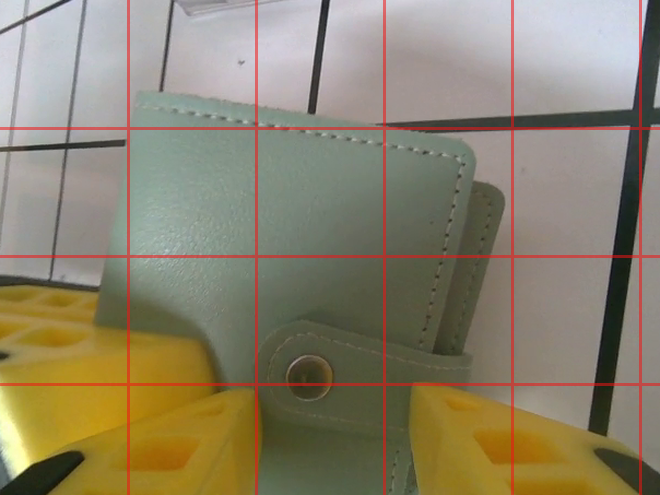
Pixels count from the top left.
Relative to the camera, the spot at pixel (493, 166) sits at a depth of 11.9 centimetres.
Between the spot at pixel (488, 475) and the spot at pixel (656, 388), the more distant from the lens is the spot at pixel (656, 388).
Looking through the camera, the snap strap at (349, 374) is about 8.7 centimetres away.
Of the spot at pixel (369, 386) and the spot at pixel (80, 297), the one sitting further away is the spot at pixel (80, 297).
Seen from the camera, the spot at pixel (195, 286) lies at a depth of 8.8 centimetres.
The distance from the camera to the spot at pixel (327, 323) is 8.8 centimetres.
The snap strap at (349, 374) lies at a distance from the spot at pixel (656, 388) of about 6.9 centimetres.
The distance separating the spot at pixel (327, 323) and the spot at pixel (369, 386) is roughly 1.5 centimetres.
